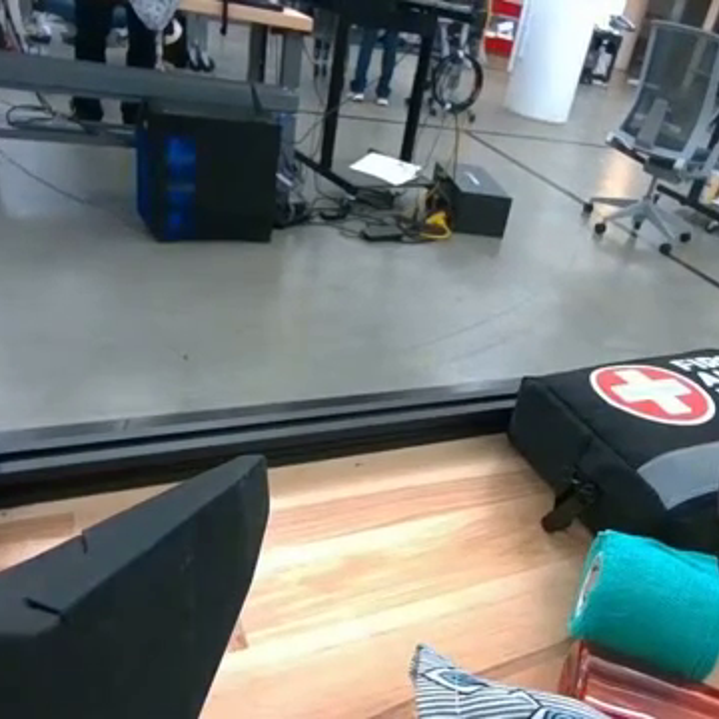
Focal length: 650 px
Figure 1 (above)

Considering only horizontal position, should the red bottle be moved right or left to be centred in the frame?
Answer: Left
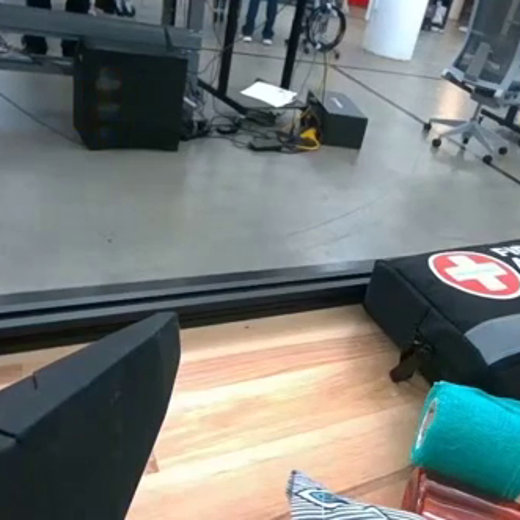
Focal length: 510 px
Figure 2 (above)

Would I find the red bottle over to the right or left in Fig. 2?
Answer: Right
